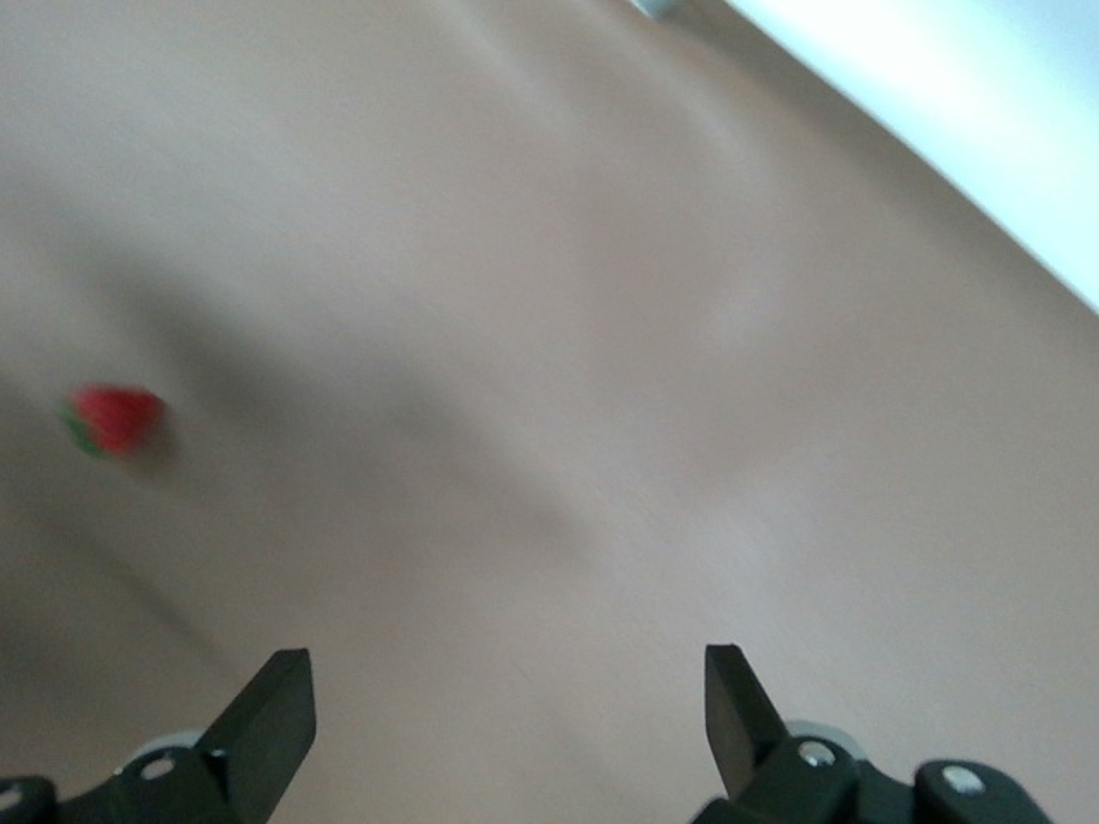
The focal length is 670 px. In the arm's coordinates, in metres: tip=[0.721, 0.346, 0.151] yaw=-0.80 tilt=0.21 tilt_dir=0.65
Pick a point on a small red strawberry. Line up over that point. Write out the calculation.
Small red strawberry: pixel (109, 419)
Going straight down, the gripper lands at: (520, 570)
Offset right in the picture ≈ -0.189 m
Offset up in the picture ≈ 0.074 m
Picture right, in the arm's axes = (cos(yaw), sin(yaw)) = (cos(-0.80), sin(-0.80)) = (0.697, -0.717)
Picture up, in the arm's axes = (-sin(yaw), cos(yaw)) = (0.717, 0.697)
Move = offset right * picture right + offset up * picture up = -0.189 * (0.697, -0.717) + 0.074 * (0.717, 0.697) = (-0.079, 0.187) m
Target = tip + move = (0.721, 0.346) + (-0.079, 0.187) = (0.642, 0.533) m
Length of the move = sqrt((-0.079)^2 + 0.187^2) = 0.203 m
Lined up before the move (within 0.02 m)? 0.203 >= 0.02, so no
